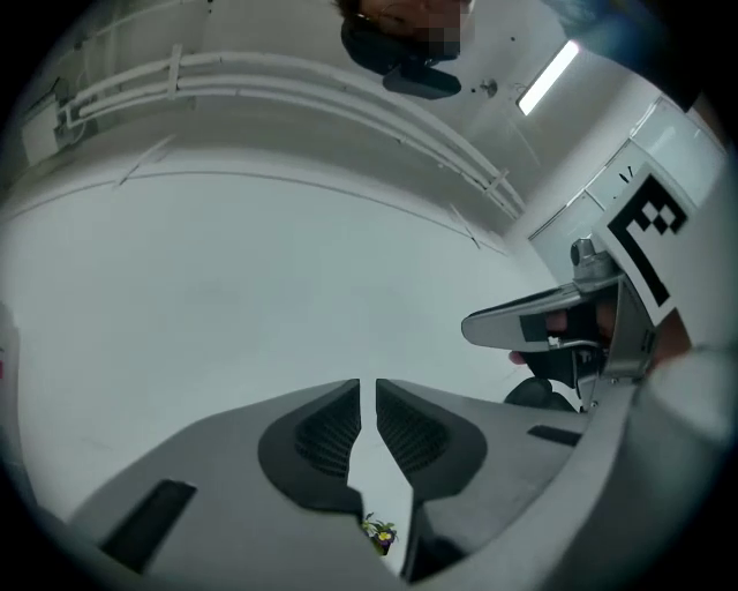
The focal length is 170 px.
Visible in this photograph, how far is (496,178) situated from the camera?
1565 mm

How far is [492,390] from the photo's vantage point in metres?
0.584

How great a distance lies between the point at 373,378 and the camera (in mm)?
449

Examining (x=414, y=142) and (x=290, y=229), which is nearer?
(x=290, y=229)

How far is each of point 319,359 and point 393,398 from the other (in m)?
0.377

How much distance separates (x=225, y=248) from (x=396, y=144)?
5.581 ft

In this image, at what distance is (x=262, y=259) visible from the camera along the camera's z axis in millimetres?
503

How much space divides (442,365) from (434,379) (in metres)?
0.067

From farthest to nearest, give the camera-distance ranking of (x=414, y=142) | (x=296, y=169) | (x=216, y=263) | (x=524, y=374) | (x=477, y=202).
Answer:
(x=477, y=202), (x=414, y=142), (x=296, y=169), (x=524, y=374), (x=216, y=263)

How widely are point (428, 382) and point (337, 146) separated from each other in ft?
5.926

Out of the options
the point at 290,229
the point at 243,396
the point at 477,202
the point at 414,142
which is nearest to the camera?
the point at 243,396

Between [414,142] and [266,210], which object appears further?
[414,142]

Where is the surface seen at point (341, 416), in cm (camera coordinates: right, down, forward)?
(-1.5, 6.8, 8.5)

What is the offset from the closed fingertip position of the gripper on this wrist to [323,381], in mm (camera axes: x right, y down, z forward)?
(-121, 163, 287)

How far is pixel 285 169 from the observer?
0.850 meters

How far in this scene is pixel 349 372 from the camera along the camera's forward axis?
435 mm

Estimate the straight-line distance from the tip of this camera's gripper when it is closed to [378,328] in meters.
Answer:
0.439

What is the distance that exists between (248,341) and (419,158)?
6.644 ft

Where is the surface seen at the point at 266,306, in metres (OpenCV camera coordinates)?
(-0.279, 0.033, 0.436)

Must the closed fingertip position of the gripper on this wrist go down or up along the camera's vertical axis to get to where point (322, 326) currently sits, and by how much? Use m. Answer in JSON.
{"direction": "down", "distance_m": 0.036}

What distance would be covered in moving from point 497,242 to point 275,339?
2.399 metres

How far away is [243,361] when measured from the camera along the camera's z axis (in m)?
0.342

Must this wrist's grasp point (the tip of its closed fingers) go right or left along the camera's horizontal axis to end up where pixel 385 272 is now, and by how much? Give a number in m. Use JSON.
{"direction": "right", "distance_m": 0.060}

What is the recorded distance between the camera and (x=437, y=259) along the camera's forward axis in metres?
0.935

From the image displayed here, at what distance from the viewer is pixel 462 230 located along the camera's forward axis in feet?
4.686

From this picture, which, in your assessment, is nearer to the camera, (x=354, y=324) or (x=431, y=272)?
(x=354, y=324)

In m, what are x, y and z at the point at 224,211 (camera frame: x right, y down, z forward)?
(-0.568, -0.325, 0.528)
